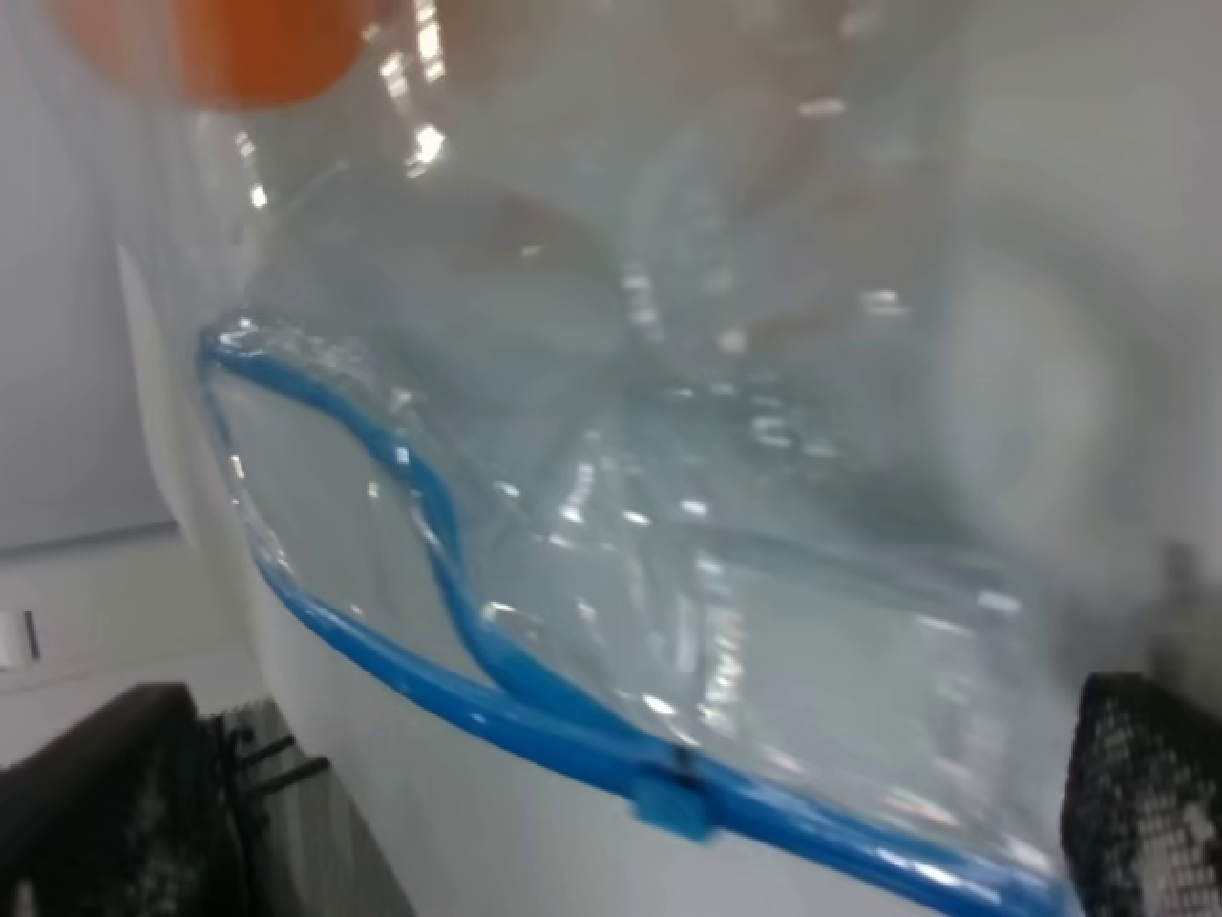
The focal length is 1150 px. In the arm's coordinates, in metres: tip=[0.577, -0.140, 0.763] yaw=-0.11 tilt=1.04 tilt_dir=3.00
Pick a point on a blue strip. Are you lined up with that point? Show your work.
Blue strip: at (990, 887)
Where the gripper would land if it went straight down: (994, 639)
Offset right in the image ≈ 0.008 m
Offset up in the image ≈ -0.030 m
Image right, in the arm's axes = (cos(yaw), sin(yaw)) = (cos(-0.11), sin(-0.11)) = (0.994, -0.110)
Image up, in the arm's axes = (-sin(yaw), cos(yaw)) = (0.110, 0.994)
Move = offset right × image right + offset up × image up = 0.008 × (0.994, -0.110) + (-0.030) × (0.110, 0.994) = (0.005, -0.031) m
Target = tip + move = (0.577, -0.140) + (0.005, -0.031) = (0.582, -0.171) m
Distance to move = √(0.005² + (-0.031)²) = 0.031 m
Lined up (within 0.02 m)? 0.031 ≥ 0.02, so no
